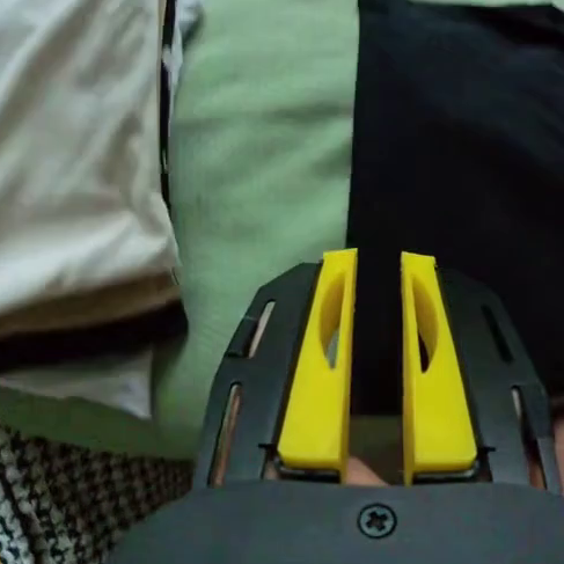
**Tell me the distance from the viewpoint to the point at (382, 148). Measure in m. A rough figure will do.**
Depth: 0.28 m.

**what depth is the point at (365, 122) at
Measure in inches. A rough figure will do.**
Estimated at 11 in.

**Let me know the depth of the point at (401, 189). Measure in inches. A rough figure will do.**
The point at (401, 189) sits about 11 in away.

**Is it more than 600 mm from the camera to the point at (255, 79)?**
nope

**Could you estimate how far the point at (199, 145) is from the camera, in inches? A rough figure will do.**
About 13 in from the camera.

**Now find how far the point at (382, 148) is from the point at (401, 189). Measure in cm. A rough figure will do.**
4 cm

